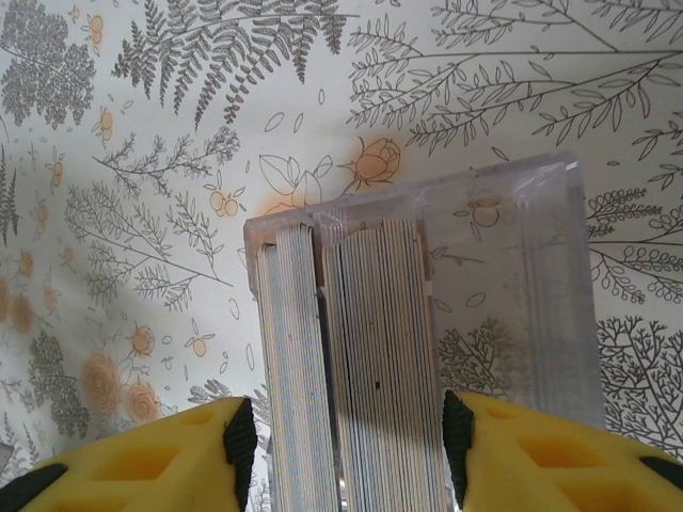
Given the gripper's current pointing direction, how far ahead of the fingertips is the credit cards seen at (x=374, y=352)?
0.5 inches

